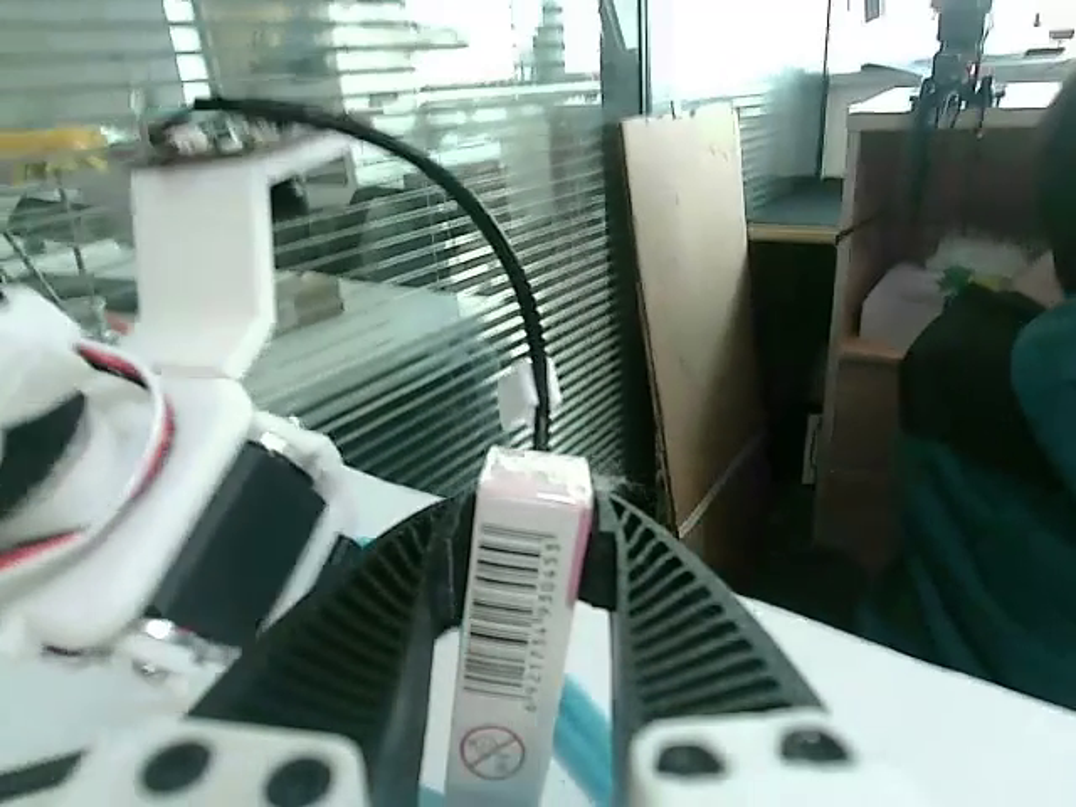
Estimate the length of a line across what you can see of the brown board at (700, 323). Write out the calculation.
Actual size ≈ 70.8 cm
Edge pixels: (678, 118), (724, 544)
Size in pixels = √((724 - 678)² + (544 - 118)²) = 428 px
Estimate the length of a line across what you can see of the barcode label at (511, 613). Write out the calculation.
Actual size ≈ 1.1 cm
Edge pixels: (472, 605), (536, 618)
Size in pixels = √((536 - 472)² + (618 - 605)²) = 65 px
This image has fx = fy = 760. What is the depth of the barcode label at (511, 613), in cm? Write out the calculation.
Distance = focal length × actual size / size in pixels = 760 × 1.1 / 65 = 12.9 cm
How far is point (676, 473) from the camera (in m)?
1.179
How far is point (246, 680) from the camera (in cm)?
8.8
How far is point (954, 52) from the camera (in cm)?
88.3
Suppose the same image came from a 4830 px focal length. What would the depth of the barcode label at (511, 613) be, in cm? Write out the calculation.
Distance = focal length × actual size / size in pixels = 4830 × 1.1 / 65 = 81.7 cm
